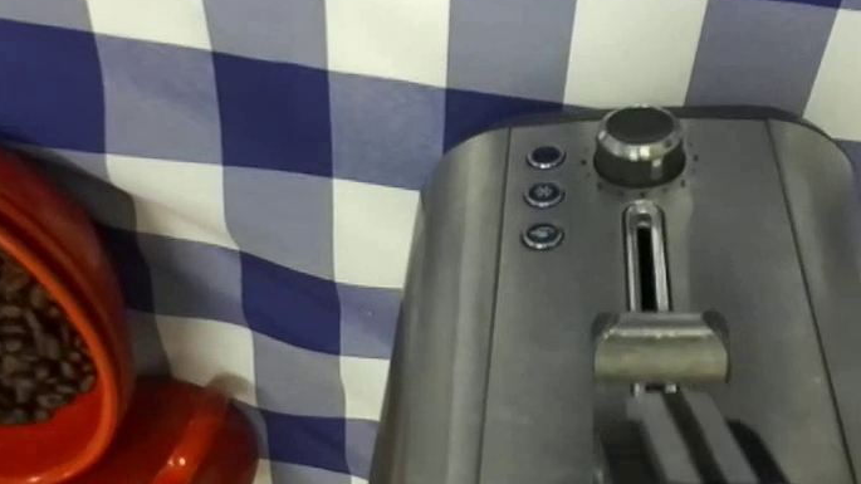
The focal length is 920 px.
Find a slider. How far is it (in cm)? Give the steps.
Position in the image: (660, 351)
Endpoints: (595, 348), (725, 348)
Apparent span = 725 − 595 = 130 px
True span ≈ 2.7 cm
Distance = focal length × true span / apparent span = 920 × 2.7 / 130 = 19.1 cm
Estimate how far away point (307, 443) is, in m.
0.437
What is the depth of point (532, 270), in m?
0.246
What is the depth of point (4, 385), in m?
0.373
